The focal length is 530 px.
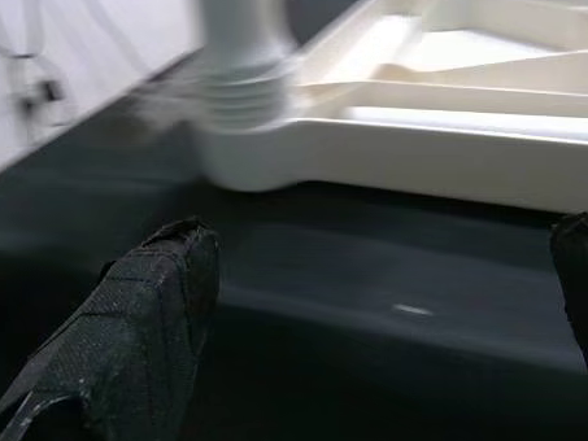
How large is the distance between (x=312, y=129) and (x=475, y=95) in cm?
8.4

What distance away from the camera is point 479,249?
0.202 metres

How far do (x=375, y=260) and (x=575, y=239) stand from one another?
4.64 inches

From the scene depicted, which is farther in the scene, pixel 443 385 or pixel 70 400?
pixel 443 385

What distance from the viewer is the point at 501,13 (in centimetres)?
41.4

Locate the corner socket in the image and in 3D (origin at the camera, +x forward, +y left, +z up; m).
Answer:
[243,142], at (0.248, 0.023, 0.037)

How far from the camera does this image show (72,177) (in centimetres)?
29.4

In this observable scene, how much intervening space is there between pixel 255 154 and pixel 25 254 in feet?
0.372

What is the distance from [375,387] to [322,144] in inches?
4.46

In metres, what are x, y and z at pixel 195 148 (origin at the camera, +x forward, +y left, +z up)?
(0.303, 0.055, 0.041)

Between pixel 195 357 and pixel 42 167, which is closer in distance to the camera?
pixel 195 357

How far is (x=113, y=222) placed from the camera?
9.94 inches

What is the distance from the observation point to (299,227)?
0.752 ft

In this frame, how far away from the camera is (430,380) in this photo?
0.572ft

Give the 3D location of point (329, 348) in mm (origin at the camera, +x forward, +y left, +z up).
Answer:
(190, -13, -45)

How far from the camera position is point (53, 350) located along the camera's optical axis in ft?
0.225

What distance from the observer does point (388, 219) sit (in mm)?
226

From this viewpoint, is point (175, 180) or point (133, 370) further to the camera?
point (175, 180)
